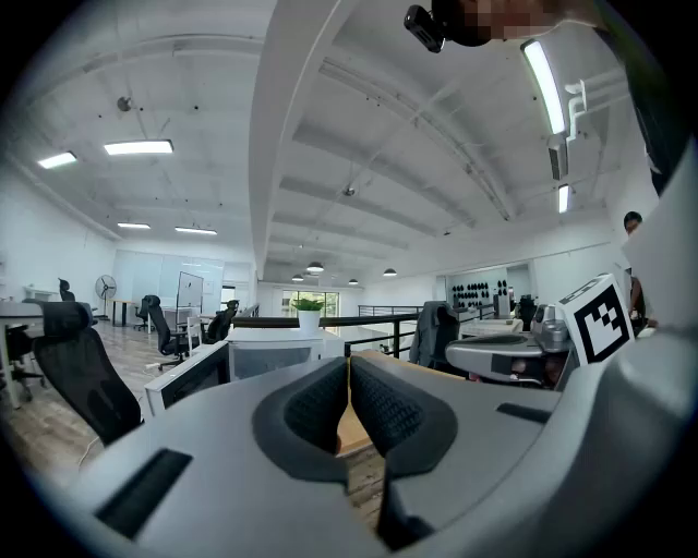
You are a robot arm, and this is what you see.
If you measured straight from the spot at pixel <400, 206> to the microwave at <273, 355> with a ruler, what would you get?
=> About 4.74 meters.
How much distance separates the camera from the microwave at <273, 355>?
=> About 0.59 meters.
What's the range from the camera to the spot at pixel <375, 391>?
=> About 0.08 meters.
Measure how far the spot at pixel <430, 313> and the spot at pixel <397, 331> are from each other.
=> About 0.43 meters.
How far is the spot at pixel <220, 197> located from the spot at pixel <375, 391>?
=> About 5.17 meters.
